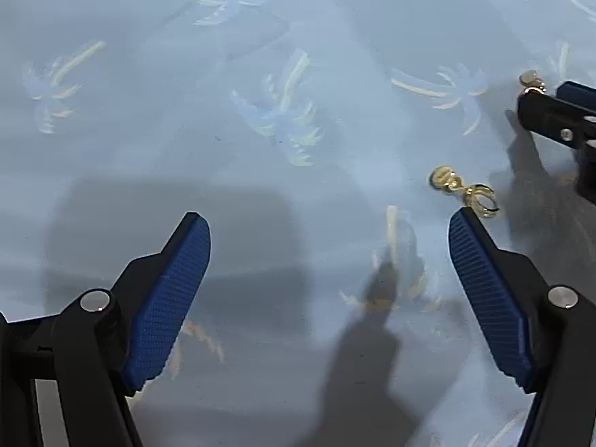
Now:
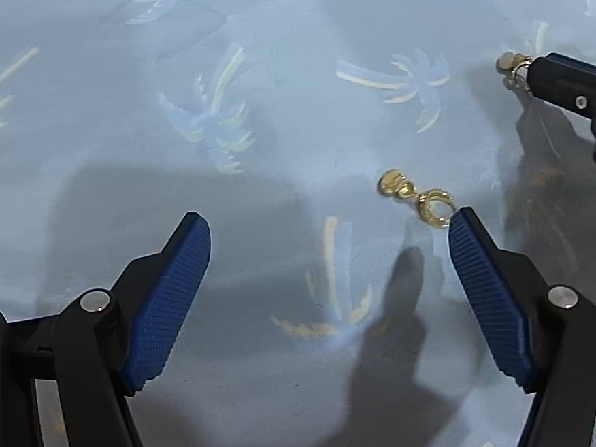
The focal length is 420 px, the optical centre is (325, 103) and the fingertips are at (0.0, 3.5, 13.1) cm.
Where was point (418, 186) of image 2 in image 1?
[465, 181]
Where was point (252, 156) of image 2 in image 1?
[319, 151]
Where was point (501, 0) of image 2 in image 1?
[529, 21]
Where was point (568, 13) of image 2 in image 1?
[587, 35]
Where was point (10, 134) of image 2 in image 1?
[77, 122]
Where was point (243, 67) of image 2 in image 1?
[308, 70]
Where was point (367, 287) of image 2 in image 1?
[423, 267]
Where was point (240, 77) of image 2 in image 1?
[306, 79]
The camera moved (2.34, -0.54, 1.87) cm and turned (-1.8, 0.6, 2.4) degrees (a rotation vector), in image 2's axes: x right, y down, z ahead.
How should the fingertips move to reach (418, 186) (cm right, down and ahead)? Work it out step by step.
Match in image 1: (465, 181)
Lens distortion: too large to triangulate
Depth ≈ 15.3 cm
Right of the camera = (x - centre x) * depth / focal length = (418 - 325) * 15.3 / 420 = 3.4 cm
Down from the camera = (y - centre y) * depth / focal length = (186 - 103) * 15.3 / 420 = 3.0 cm
Offset = (right, down, depth) - fingertips = (3.4, 3.0, 15.3) - (0.0, 3.5, 13.1) = (3.4, -0.5, 2.2) cm
Between the fingers? no
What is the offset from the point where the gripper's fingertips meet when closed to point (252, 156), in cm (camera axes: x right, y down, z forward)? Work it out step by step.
Match in image 1: (319, 151)
Lens distortion: small
With the camera's turn undone = (319, 151) rotated by (1.8, -0.6, -2.4) degrees = (316, 138)
Parallax in x = 316 - 252 = 64 px
Pixels from centre = 316 - 325 = -9 px
Depth = (focal length * move right - pixels from centre * move ahead) / parallax = (420 * 2.34 - (-9) * 1.87) / 64 = (982.8 - (-16.83)) / 64 = 999.63 / 64 = 15.6 cm
Right of the camera = (x - centre x) * depth / focal length = (252 - 325) * 15.6 / 420 = -2.7 cm
Down from the camera = (y - centre y) * depth / focal length = (156 - 103) * 15.6 / 420 = 2.0 cm
Offset = (right, down, depth) - fingertips = (-2.7, 2.0, 15.6) - (0.0, 3.5, 13.1) = (-2.7, -1.5, 2.5) cm
Between the fingers? no
